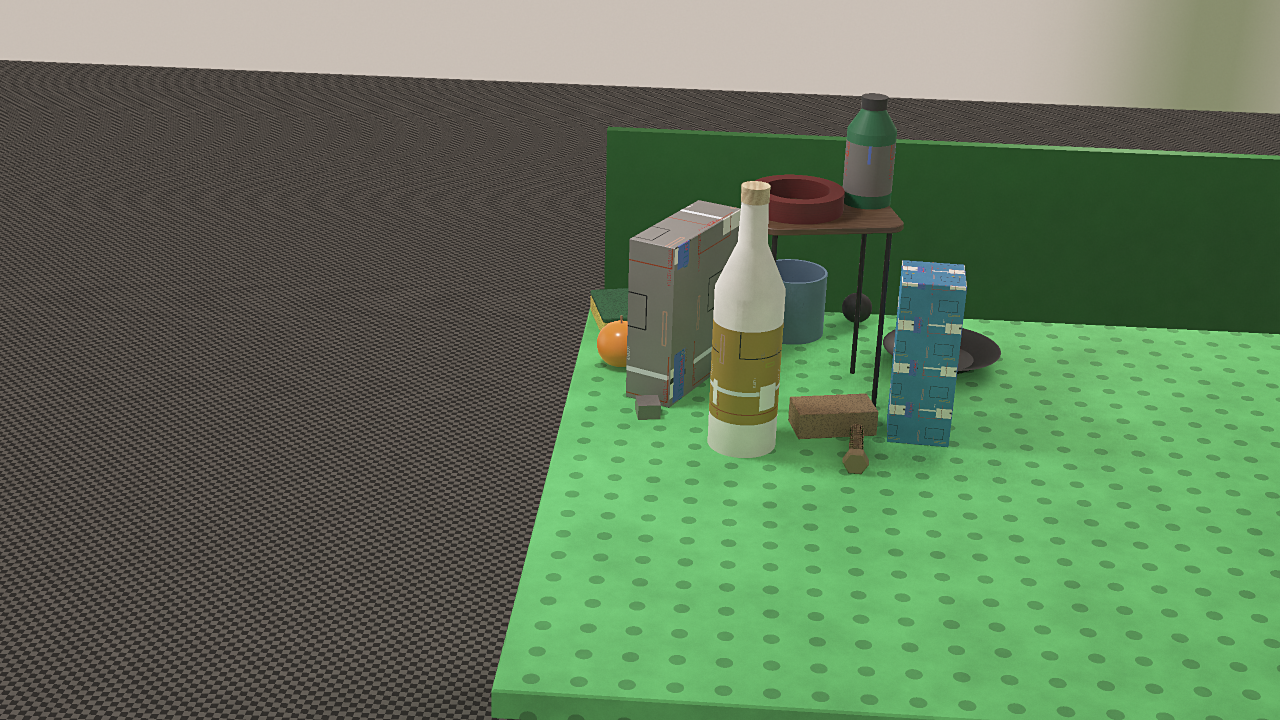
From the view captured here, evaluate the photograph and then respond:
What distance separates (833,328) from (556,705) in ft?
2.884

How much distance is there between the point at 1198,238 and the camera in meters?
2.423

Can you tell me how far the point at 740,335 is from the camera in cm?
170.9

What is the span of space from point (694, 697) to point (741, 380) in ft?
1.497

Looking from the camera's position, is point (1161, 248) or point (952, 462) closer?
point (952, 462)

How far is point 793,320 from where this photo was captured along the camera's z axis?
2.045 meters

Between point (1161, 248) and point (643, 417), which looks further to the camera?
point (1161, 248)

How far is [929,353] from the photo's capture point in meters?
1.761

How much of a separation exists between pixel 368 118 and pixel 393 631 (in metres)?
3.399

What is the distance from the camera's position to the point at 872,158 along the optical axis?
181.8 centimetres

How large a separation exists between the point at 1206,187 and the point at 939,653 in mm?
1232

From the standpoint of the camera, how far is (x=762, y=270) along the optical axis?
169.3 cm

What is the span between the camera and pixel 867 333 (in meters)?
2.099

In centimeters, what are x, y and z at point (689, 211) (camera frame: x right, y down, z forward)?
(5.9, -17.7, 191.5)

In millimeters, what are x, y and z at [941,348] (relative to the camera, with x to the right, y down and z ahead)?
(330, -13, 1757)

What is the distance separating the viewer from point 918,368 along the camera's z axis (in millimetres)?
1770

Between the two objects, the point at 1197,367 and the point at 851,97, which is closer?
the point at 1197,367

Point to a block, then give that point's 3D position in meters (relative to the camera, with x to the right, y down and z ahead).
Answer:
(647, 407), at (0.009, 0.054, 1.842)
